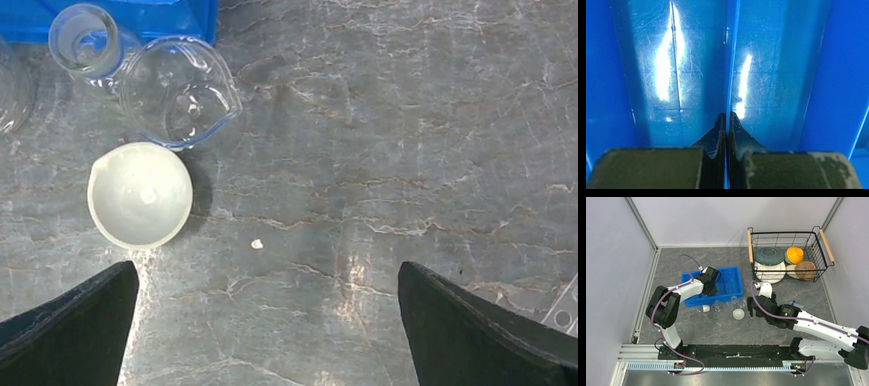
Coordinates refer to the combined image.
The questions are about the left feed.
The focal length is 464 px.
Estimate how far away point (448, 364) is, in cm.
10.8
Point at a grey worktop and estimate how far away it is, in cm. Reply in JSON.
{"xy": [391, 136], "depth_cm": 29.6}
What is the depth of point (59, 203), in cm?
30.5
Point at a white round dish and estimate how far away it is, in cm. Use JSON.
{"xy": [140, 194], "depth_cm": 28.8}
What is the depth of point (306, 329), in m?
0.296
